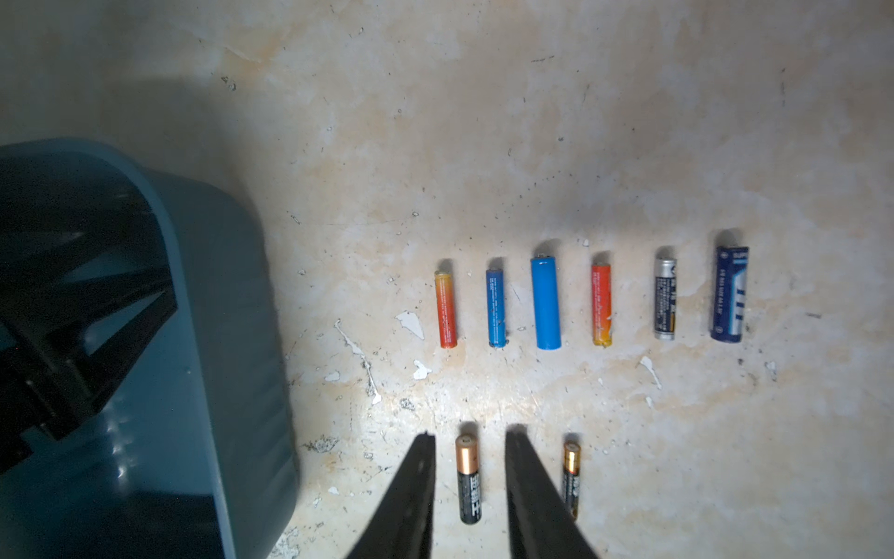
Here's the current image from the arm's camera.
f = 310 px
fingertips—the black-and-gold battery located at (467, 443) distance? Roughly is fine.
Answer:
10 centimeters
I need to know whether the orange battery located at (600, 270) is less than 16 centimeters from the hand's fingertips. (Y/N)
Answer:
Y
Is the blue battery located at (545, 282) sitting left or right of the fingertips?
Answer:
Right
